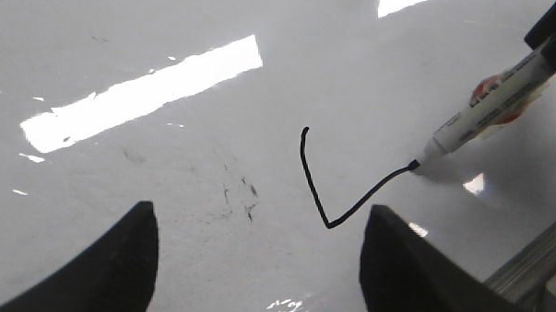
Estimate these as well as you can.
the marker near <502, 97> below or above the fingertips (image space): above
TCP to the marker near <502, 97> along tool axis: 5 in
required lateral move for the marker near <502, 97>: right
